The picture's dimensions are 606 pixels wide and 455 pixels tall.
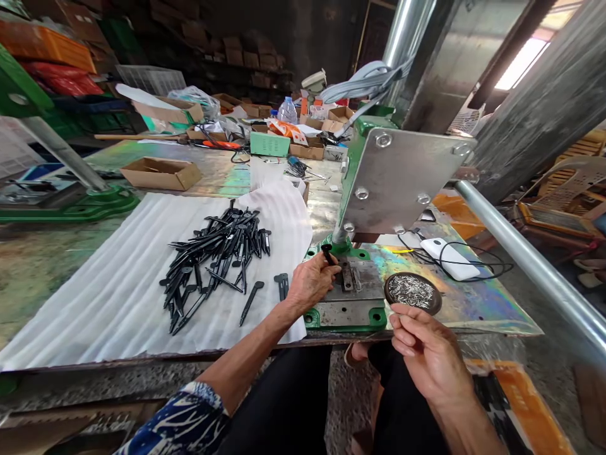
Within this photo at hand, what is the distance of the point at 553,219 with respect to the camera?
91.2cm

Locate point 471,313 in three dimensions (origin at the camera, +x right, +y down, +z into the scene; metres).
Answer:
(0.349, 0.240, 0.362)

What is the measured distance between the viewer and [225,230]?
1.688 feet

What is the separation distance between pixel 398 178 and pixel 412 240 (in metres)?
0.45

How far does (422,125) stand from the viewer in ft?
0.38

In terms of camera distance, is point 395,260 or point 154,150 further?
point 154,150

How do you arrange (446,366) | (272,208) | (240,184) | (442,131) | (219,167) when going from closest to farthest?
(442,131)
(446,366)
(272,208)
(240,184)
(219,167)

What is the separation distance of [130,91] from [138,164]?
645 mm

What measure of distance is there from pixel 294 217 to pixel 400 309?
0.37m

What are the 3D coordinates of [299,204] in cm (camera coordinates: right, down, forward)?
(-0.5, -8.1, 53.0)

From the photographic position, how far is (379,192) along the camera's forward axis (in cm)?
16.1

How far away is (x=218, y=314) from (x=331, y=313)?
0.631 ft

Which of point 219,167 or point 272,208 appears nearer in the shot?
point 272,208

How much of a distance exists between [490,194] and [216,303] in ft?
5.97

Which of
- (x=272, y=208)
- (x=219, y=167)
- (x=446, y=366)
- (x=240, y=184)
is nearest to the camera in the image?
(x=446, y=366)

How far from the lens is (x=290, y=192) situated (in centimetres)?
54.0

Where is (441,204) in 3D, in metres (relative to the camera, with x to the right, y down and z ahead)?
(1.007, -0.221, 1.310)

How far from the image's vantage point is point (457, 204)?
124.9 centimetres

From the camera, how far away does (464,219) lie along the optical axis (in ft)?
4.23

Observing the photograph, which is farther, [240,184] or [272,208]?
[240,184]

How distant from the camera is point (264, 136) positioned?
856mm

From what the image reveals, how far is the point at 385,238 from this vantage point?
1.718ft

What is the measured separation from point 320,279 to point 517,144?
5.191ft
